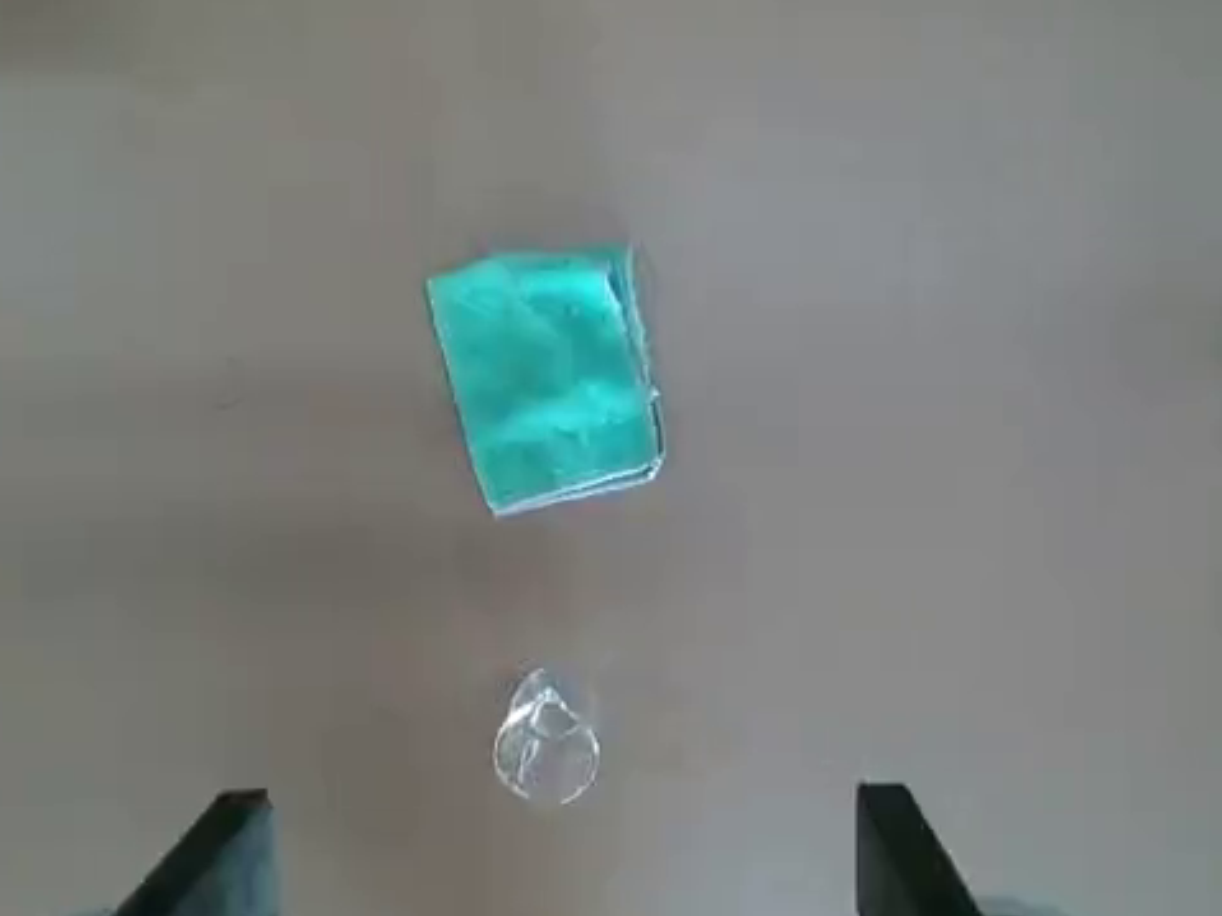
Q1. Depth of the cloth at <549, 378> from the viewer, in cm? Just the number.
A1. 58.0

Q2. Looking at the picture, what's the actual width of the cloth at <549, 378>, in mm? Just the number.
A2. 119

